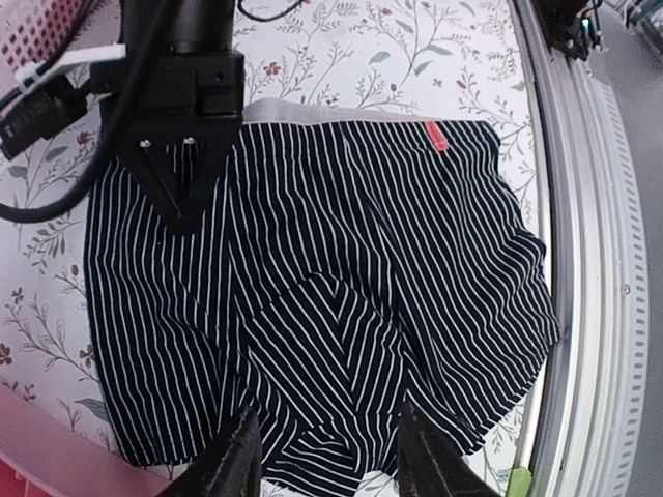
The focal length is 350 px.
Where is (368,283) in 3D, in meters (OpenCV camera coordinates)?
(0.024, 0.024, 0.216)

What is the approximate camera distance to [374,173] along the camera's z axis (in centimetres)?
23.9

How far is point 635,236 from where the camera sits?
0.275 m

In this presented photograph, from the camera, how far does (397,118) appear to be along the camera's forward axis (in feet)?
0.857

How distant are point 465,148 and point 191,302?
0.226 m

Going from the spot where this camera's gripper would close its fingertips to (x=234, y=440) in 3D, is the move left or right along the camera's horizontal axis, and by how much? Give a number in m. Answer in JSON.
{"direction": "left", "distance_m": 0.022}

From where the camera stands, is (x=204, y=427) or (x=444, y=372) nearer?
(x=204, y=427)

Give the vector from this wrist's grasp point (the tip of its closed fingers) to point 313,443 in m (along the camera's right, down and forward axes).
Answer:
(-0.009, 0.066, 0.091)

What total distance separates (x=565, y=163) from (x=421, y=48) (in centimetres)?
17.6

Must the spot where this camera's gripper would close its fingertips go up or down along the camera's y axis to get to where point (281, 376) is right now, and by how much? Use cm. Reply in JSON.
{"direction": "down", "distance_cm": 2.5}

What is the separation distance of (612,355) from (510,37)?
35.3 cm

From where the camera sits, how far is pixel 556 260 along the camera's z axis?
25.2 centimetres

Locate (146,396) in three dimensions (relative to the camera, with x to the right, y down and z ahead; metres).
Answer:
(-0.110, 0.092, 0.180)

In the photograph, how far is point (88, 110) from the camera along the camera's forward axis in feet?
0.739

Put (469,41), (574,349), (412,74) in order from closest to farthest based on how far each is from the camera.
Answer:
1. (574,349)
2. (412,74)
3. (469,41)

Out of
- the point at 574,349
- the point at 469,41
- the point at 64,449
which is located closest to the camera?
the point at 64,449

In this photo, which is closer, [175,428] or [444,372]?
[175,428]

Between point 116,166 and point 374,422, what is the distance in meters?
0.241

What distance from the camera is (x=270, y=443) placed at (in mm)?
182

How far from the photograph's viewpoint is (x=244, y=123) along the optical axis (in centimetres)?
23.7

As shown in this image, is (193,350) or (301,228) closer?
(193,350)

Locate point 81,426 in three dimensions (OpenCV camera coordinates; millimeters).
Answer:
(-160, 118, 169)

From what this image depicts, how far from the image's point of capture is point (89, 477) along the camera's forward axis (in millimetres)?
159

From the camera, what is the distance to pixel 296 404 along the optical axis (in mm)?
190

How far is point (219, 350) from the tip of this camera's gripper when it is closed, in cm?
12.0

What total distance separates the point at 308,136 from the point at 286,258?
8.9 centimetres

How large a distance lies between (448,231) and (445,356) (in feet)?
0.279
